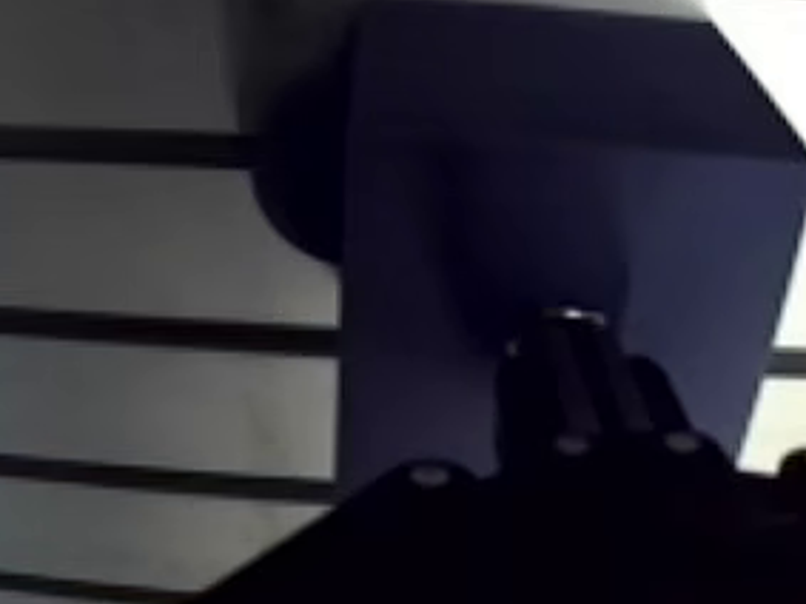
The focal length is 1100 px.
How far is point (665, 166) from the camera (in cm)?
16.3
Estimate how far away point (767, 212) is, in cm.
16.6
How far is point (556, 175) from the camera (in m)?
0.164
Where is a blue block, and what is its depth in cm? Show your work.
Position in the image: (576, 169)
Endpoints: (343, 242), (792, 256)
Size in pixels = √((792 - 343)² + (256 - 242)²) = 449 px
Actual size ≈ 7.3 cm
Depth = focal length × actual size / size in pixels = 1100 × 7.3 / 449 = 17.9 cm
